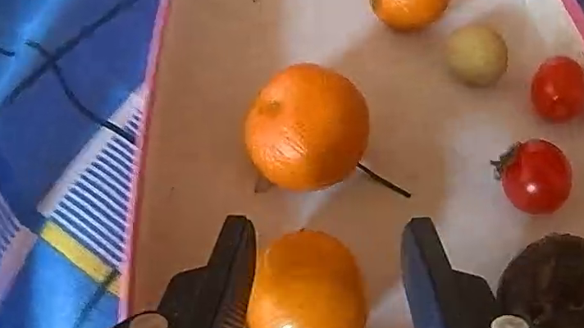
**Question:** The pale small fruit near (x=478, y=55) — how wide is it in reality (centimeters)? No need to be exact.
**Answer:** 3 centimeters

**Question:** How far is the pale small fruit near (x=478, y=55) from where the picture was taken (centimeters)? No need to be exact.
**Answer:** 21 centimeters

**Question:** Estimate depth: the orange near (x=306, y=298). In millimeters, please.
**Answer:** 123 millimeters

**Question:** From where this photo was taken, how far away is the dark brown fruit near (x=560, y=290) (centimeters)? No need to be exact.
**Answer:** 13 centimeters

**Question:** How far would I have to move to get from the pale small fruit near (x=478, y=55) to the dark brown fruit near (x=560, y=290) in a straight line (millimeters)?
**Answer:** 105 millimeters

